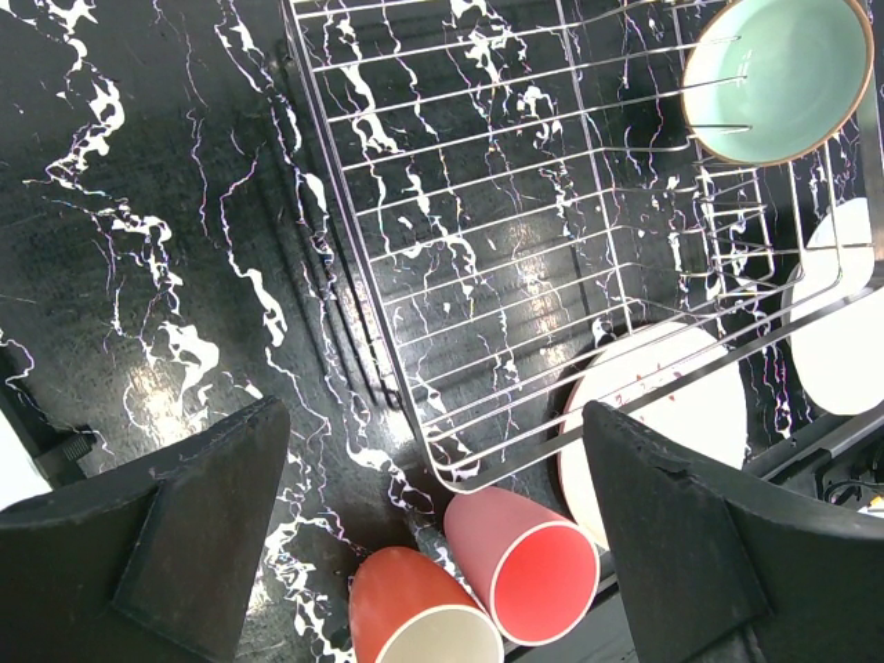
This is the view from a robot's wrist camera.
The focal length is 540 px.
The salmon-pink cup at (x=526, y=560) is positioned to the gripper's right.
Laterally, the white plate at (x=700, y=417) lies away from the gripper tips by 9.3in right.
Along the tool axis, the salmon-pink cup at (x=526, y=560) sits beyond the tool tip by 1.7in.
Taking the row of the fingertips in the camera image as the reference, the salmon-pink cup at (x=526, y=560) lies below it.
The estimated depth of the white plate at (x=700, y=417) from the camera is 19.4in.
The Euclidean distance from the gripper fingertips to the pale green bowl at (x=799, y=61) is 16.4in.
